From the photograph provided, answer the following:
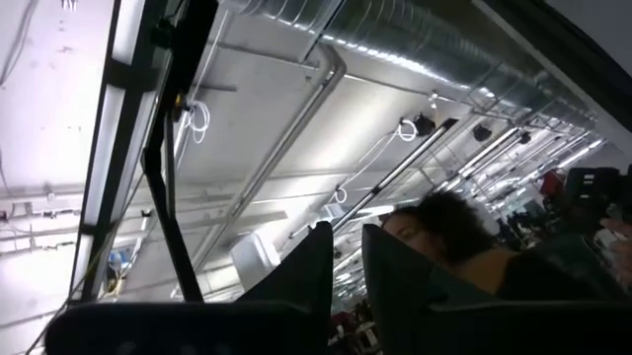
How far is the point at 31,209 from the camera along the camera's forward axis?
2.634 metres

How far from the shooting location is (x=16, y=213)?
2.571m

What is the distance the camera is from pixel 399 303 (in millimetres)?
70

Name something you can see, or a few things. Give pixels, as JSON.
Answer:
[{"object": "person", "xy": [449, 232]}]

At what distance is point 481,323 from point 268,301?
35 millimetres

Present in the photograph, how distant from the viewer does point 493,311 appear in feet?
0.128

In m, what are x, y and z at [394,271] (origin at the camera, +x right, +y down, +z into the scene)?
(0.017, 0.021, 0.072)

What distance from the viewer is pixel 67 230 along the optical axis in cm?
287.6

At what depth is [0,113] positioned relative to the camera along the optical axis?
1960 millimetres

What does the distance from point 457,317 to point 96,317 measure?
47 mm

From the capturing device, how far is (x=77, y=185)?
2.631 m

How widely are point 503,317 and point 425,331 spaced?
0.079ft

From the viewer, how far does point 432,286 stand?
0.210ft

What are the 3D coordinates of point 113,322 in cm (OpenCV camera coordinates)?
(-2.3, 1.6, 3.6)
